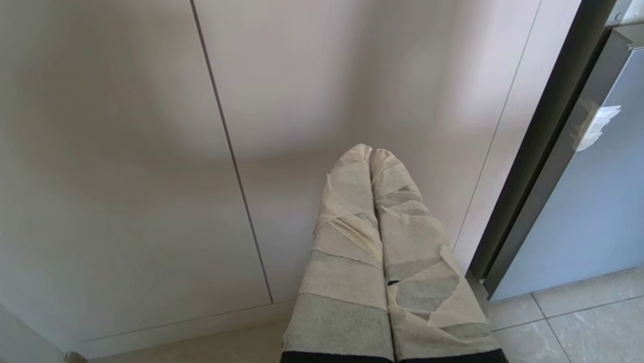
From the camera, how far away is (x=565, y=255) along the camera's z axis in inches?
39.38

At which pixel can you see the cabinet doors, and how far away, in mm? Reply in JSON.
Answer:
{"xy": [112, 109], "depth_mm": 552}

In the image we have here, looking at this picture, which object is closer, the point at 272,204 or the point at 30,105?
the point at 30,105

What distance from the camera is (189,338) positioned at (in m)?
1.08

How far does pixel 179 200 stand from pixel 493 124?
0.56m

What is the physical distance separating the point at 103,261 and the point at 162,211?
0.17 meters

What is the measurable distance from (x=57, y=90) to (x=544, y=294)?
1.22 meters

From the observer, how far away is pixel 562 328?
3.608ft

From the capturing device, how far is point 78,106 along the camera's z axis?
53.7cm

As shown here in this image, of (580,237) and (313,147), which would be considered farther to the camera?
(580,237)

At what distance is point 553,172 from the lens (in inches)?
30.29

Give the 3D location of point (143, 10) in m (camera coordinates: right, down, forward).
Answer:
(-0.198, -0.190, 0.470)

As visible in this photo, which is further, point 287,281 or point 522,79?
point 287,281

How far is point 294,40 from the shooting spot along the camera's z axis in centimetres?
53.8

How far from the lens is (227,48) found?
527mm

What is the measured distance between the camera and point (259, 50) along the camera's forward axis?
0.54 meters

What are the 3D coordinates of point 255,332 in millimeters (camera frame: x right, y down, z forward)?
(-177, 400, 1117)

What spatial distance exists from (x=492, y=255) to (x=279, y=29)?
818mm
